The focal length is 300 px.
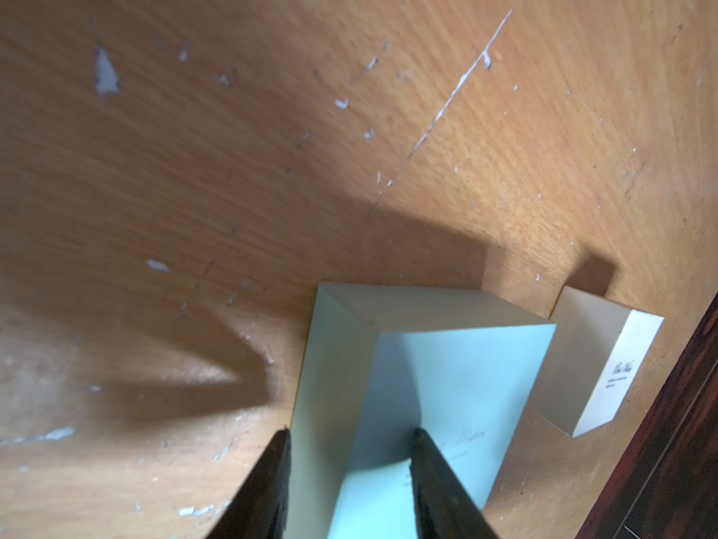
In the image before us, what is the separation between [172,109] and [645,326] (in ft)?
0.897

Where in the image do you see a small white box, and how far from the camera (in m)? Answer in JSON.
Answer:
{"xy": [602, 363], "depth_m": 0.189}

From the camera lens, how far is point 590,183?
0.183 metres

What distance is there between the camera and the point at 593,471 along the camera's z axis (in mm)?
453

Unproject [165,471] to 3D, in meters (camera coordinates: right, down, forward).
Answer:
(-0.062, 0.060, 0.091)

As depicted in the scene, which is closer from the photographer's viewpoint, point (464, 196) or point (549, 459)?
point (464, 196)

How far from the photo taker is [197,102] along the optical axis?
0.067 m

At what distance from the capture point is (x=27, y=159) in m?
0.055

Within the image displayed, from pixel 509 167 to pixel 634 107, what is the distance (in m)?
0.111

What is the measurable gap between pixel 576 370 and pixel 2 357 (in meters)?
0.257

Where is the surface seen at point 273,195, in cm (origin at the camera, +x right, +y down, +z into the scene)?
(-2.4, -2.0, 8.4)

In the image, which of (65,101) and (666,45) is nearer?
(65,101)

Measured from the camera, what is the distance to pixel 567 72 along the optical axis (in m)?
0.140

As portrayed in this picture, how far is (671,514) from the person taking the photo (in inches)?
19.92

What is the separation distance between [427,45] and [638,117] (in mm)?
172

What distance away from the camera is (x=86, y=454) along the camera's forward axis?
0.077 metres

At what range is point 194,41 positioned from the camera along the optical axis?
6.4 centimetres

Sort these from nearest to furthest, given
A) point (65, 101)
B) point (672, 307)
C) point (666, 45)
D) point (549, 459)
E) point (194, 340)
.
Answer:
point (65, 101)
point (194, 340)
point (666, 45)
point (549, 459)
point (672, 307)
